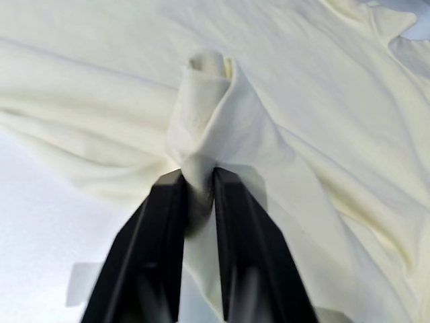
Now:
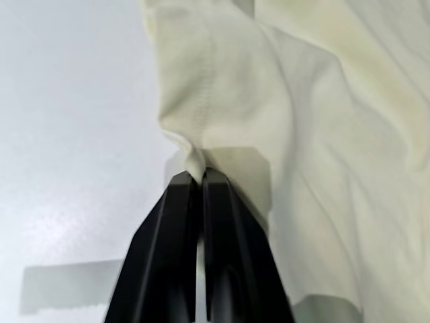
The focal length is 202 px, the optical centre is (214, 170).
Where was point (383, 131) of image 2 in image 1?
[359, 260]
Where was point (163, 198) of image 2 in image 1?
on the gripper
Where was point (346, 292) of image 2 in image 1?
out of view
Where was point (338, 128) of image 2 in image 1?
[312, 279]
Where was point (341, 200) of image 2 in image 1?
out of view
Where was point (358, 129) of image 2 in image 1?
[333, 270]
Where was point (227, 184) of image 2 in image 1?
on the gripper
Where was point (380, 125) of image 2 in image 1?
[355, 254]
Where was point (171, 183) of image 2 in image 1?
on the gripper
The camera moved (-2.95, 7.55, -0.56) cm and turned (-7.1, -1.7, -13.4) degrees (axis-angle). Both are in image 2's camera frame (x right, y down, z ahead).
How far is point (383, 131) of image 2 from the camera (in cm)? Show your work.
Match in image 1: (359, 260)
Lens distortion: small
Corrected for the turn = (359, 260) rotated by (7.1, 1.7, 13.4) degrees = (339, 263)
Shift in y = 263 − 131 = 132 px
Pixels from centre = 263 − 170 = 93 px
Depth = (focal length × move down − pixels from centre × move ahead) ÷ shift = (202 × 7.55 − 93 × (-0.56)) ÷ 132 = (1525.1 − (-52.08)) ÷ 132 = 1577.18 ÷ 132 = 11.9 cm
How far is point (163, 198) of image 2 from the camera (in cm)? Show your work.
Match in image 1: it moves with the camera, so can't triangulate
Depth by eye ≈ 6.9 cm
